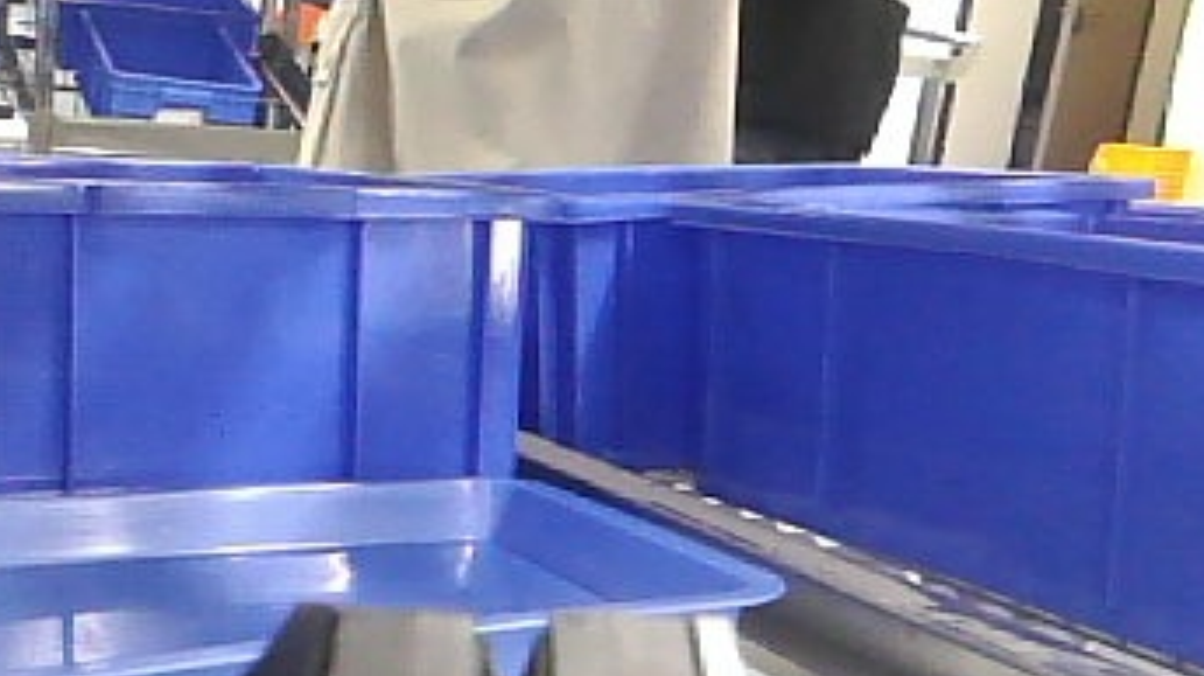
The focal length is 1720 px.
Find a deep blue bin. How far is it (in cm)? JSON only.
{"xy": [1, 334], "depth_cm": 74.9}
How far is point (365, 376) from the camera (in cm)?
82.5
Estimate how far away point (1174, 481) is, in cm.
70.8
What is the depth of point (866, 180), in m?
1.125
